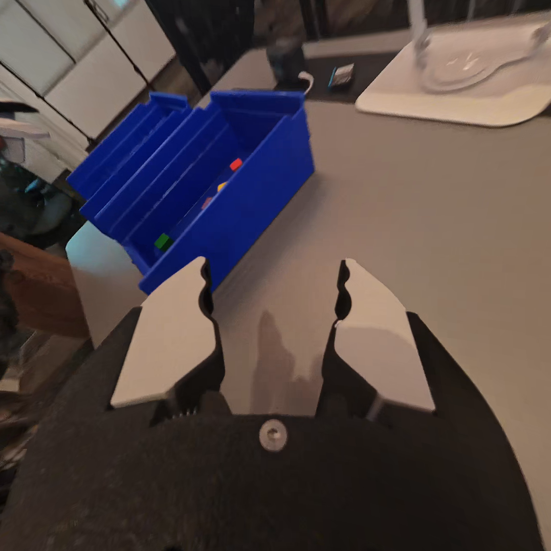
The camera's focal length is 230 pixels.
Which is nearer to the camera, would you say: pixel (274, 1) or pixel (518, 318)?
=> pixel (518, 318)
I want the one farther from the camera, pixel (314, 343) or pixel (117, 88).
=> pixel (117, 88)
What's the depth of pixel (338, 167) in this frame (cm)? Just the number.
=> 33.0
